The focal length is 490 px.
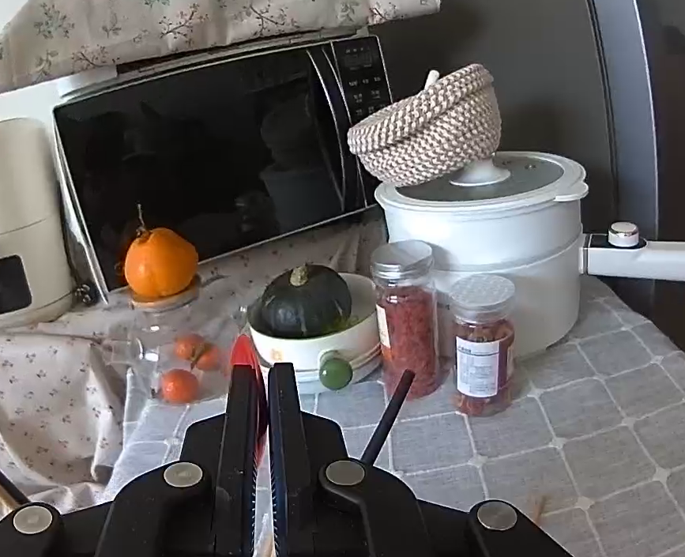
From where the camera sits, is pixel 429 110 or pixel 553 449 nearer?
pixel 553 449

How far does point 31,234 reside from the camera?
0.541 metres

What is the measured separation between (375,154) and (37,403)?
0.512 meters

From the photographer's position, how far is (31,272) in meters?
0.545

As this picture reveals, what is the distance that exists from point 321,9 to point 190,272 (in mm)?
363

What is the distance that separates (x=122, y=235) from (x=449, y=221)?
371mm

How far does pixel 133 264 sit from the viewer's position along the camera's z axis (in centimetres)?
46.6

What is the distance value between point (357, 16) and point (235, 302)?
405 mm

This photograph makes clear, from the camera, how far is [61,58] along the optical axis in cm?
40.9

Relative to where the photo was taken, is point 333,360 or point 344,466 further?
point 333,360

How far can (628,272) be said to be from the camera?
1.439ft

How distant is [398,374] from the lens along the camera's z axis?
464 mm

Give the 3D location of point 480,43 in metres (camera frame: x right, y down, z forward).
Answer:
(0.227, -0.356, 0.675)

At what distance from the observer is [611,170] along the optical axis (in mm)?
564

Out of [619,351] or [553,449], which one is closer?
[553,449]

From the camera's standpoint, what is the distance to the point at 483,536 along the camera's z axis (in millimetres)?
68

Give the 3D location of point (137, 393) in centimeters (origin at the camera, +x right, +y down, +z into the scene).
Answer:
(-24.6, 14.3, 54.6)

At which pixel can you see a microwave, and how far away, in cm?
(213, 163), 56.6 cm
